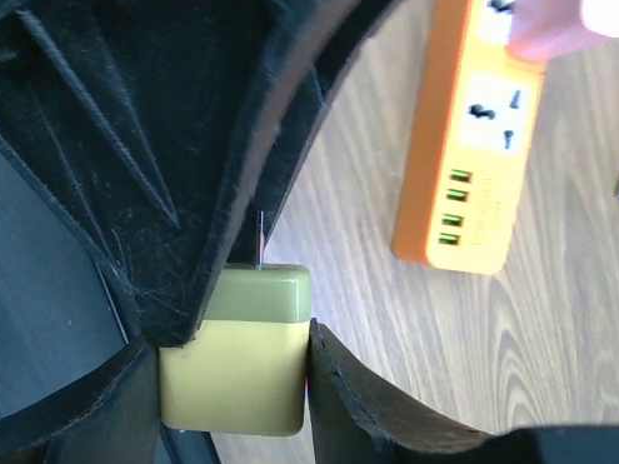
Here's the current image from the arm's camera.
Tell me how wide the small yellow cube-shaped plug @ [235, 379] is. A rough figure will do. 3 centimetres
How far does the small yellow cube-shaped plug @ [235, 379] sit from the pink plug @ [569, 10]? A rough figure will do. 20 centimetres
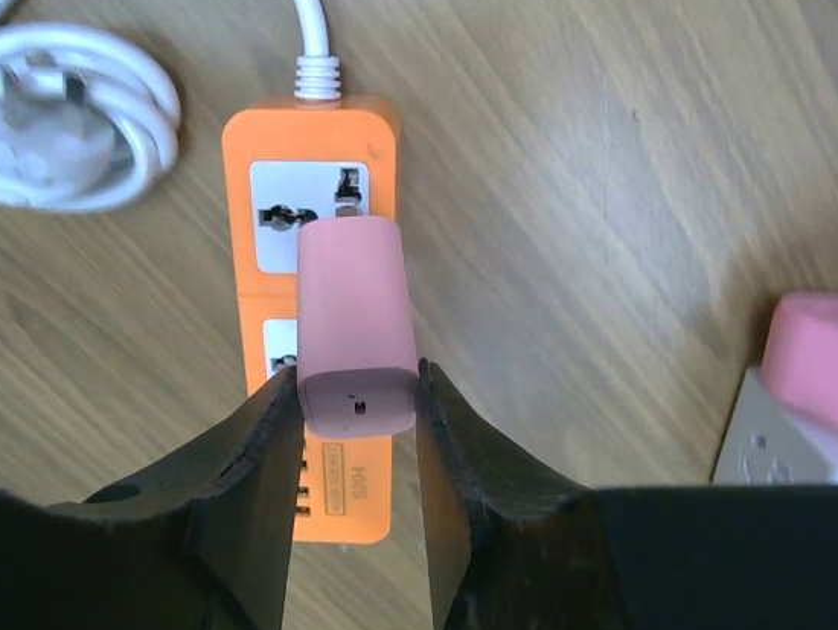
How far does the orange power strip @ [346, 475] sit from the pink plug @ [357, 345]? A rough figure will do. 9 centimetres
